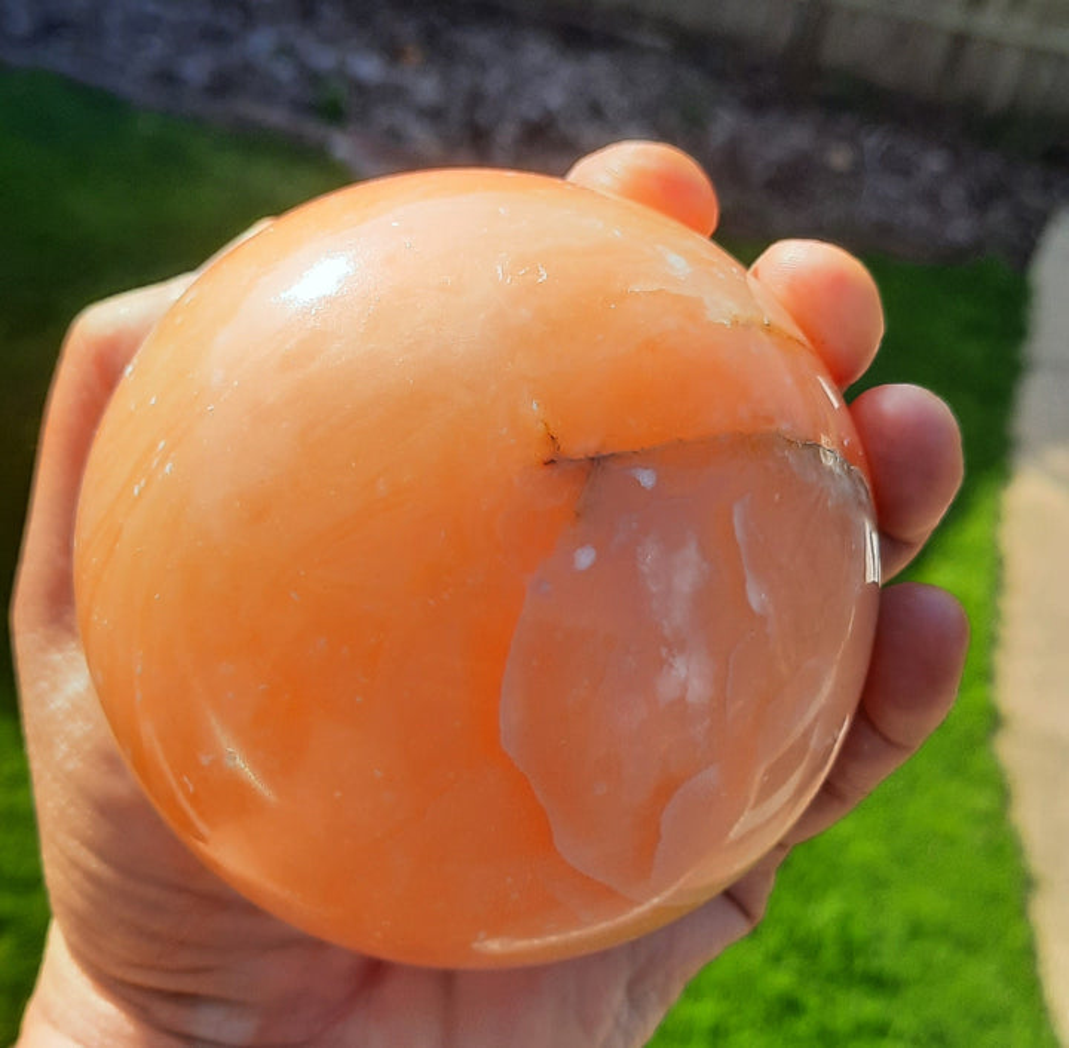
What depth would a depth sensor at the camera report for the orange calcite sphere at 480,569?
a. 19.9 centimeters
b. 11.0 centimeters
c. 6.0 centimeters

a. 19.9 centimeters

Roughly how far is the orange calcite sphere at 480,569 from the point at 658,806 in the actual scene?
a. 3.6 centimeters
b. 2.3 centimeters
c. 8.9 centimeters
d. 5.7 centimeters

a. 3.6 centimeters

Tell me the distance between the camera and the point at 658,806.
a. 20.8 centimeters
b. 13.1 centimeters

a. 20.8 centimeters

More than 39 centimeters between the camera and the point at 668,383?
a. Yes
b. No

b. No

